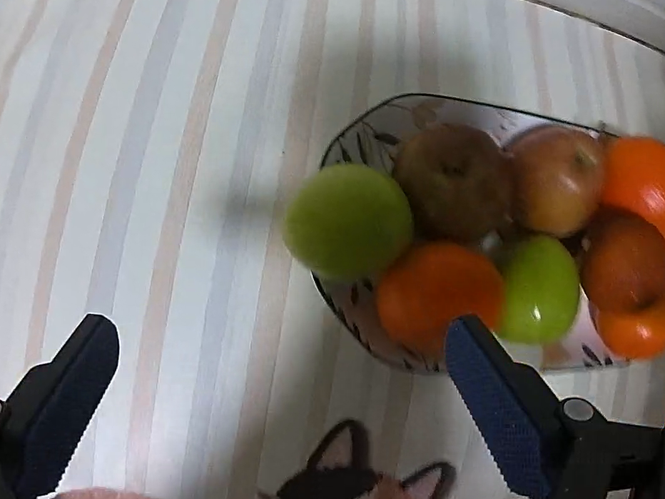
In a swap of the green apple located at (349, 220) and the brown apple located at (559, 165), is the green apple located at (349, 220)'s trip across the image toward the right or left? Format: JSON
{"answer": "right"}
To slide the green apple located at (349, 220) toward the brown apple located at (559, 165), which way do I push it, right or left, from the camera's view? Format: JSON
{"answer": "right"}
